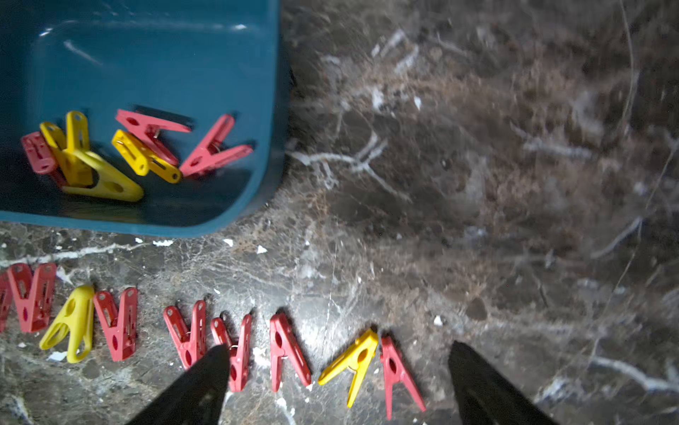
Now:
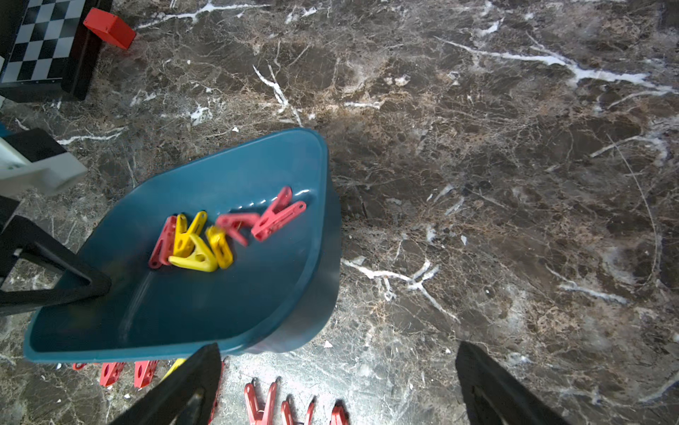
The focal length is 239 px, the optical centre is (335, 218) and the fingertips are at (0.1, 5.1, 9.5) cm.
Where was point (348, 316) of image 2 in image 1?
[283, 214]
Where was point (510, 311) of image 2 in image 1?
[469, 182]
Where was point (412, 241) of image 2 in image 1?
[355, 111]
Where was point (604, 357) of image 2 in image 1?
[562, 219]
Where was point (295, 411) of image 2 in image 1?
[231, 326]
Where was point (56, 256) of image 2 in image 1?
out of view
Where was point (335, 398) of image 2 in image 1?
[276, 306]
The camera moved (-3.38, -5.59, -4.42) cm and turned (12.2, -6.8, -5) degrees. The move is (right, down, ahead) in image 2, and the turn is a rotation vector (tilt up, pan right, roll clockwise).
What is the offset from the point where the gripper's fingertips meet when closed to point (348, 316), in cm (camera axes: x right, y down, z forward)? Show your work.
Same point in image 1: (283, 214)
Lens distortion: small, but non-square pixels can throw off triangulation
Depth by eye ≈ 23.8 cm
Right of the camera ≈ 1.3 cm
Down from the camera ≈ 9.1 cm
Offset = (right, down, depth) - fingertips = (1.3, 9.1, 23.8) - (0.1, 5.1, 9.5) = (1.2, 4.0, 14.3) cm
Between the fingers? no
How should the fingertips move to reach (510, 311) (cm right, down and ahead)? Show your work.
Same point in image 1: (469, 182)
Lens distortion: small, but non-square pixels can throw off triangulation
Depth by eye ≈ 21.4 cm
Right of the camera ≈ 15.8 cm
Down from the camera ≈ 7.8 cm
Offset = (right, down, depth) - fingertips = (15.8, 7.8, 21.4) - (0.1, 5.1, 9.5) = (15.7, 2.7, 11.9) cm
Between the fingers? no
